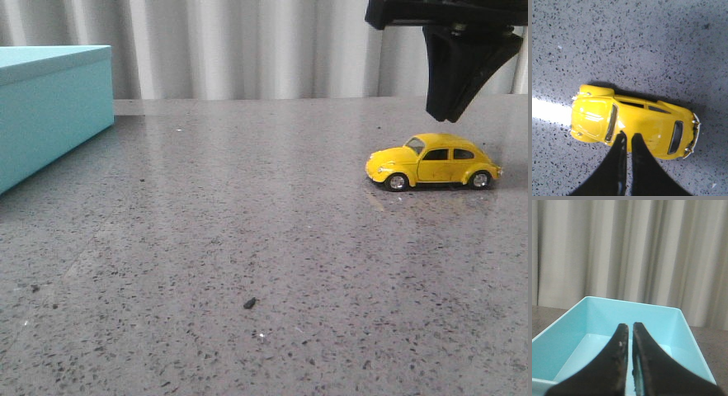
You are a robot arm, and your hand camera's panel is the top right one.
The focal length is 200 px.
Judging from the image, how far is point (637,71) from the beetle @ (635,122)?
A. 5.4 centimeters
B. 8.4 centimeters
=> A
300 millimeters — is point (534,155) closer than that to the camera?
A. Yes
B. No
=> A
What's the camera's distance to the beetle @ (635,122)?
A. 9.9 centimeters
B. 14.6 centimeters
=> B
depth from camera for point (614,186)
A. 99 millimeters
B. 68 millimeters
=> B
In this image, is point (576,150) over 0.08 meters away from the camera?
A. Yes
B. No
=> A
